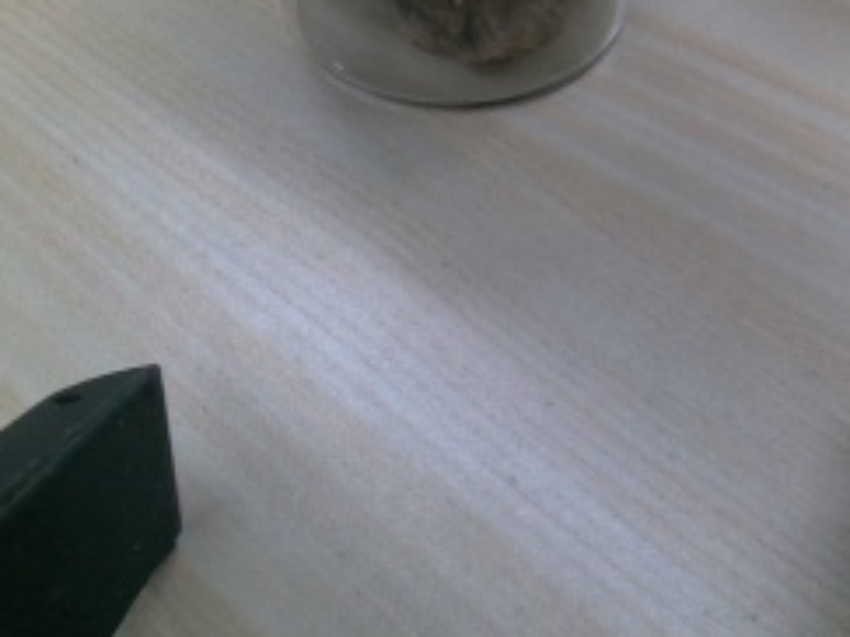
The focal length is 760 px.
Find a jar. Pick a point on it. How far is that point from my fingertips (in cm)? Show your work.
Where the fingertips would meet: pixel (531, 386), depth ≈ 11.2 cm
Jar: pixel (452, 15), depth ≈ 11.7 cm
Forward = object depth − fingertip depth = 11.7 − 11.2 = 0.5 cm
Right of the fingertips ≈ -1.2 cm
Down from the fingertips ≈ -5.7 cm
Distance = √(forward² + right² + down²) = √(0.5² + (-1.2)² + (-5.7)²) = 5.8 cm
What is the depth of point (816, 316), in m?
0.112
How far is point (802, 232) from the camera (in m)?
0.118
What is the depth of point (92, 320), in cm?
11.2
